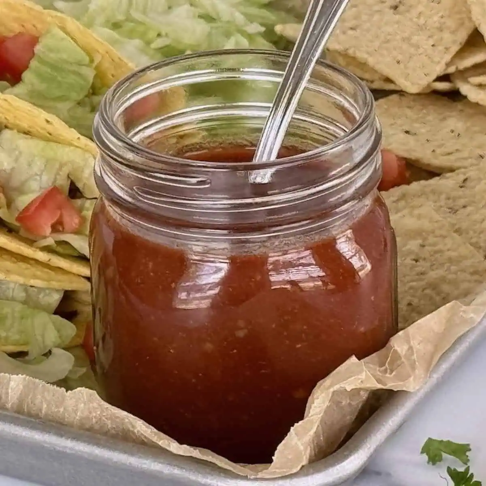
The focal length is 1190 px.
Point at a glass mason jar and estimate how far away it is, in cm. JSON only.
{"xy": [236, 248], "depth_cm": 28.2}
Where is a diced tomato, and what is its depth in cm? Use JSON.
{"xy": [50, 214], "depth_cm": 35.8}
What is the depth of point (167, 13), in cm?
46.4
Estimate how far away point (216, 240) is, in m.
0.281
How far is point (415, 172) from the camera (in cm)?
44.9
